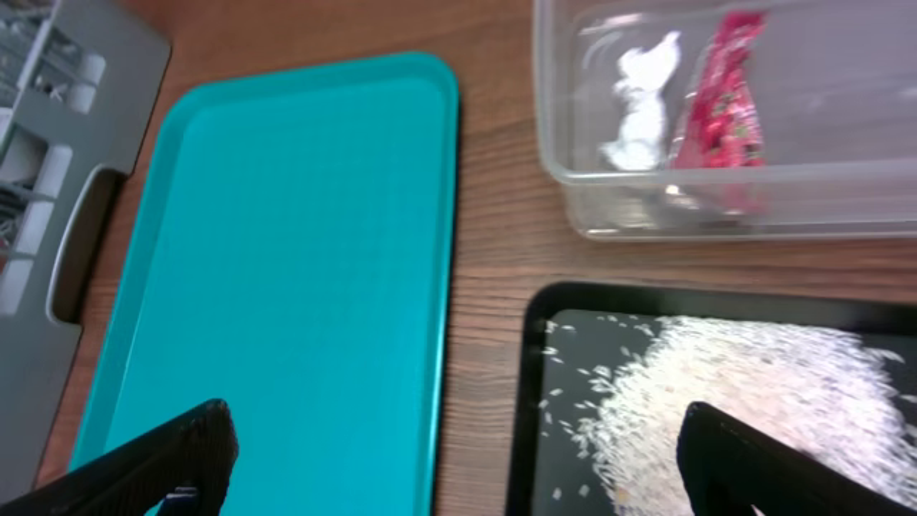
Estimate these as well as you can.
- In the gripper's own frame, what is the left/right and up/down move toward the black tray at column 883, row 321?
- Right by 23.7 cm; down by 6.8 cm.
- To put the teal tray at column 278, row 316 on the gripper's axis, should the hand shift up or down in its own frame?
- Down.
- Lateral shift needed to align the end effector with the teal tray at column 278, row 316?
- Left by 14.2 cm.
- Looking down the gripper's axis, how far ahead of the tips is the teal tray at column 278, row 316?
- Roughly 24.4 cm.
